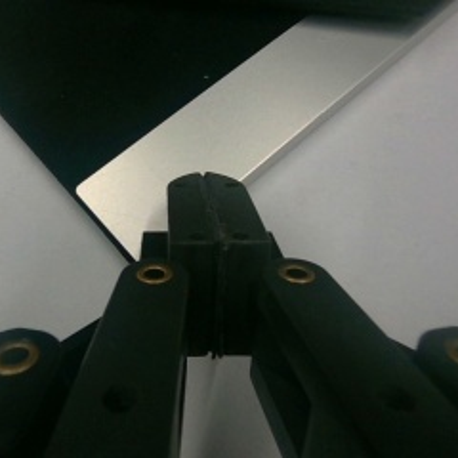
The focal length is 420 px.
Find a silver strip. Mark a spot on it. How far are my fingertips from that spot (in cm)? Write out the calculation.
Where the fingertips would meet: at (194, 211), depth ≈ 10.8 cm
Silver strip: at (228, 134), depth ≈ 12.3 cm
Ahead = object depth − fingertip depth = 12.3 − 10.8 = 1.5 cm
Right of the fingertips ≈ 1.1 cm
Down from the fingertips ≈ -2.4 cm
Distance = √(ahead² + right² + down²) = √(1.5² + 1.1² + (-2.4)²) = 3.0 cm
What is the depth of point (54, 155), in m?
0.122
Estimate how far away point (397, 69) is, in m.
0.131
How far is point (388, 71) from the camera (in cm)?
13.1
